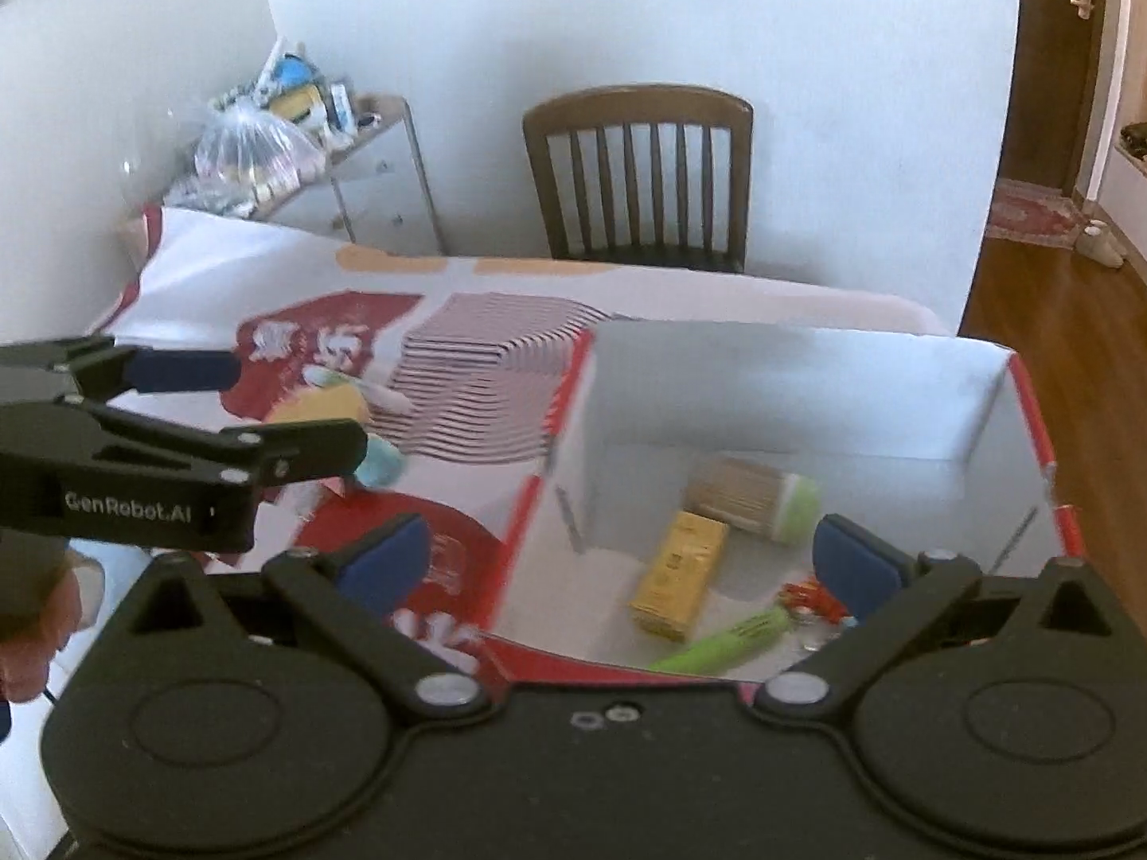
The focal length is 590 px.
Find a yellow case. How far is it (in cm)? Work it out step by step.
Position in the image: (669, 597)
Edges: (652, 561), (707, 587)
Size in the image = sqrt((707 - 652)^2 + (587 - 561)^2) = 61 px
True size: about 3.4 cm
Distance = focal length * true size / size in the image = 590 * 3.4 / 61 = 32.9 cm
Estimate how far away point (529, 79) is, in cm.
110.6
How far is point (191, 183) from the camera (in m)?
0.795
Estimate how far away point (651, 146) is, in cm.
114.8
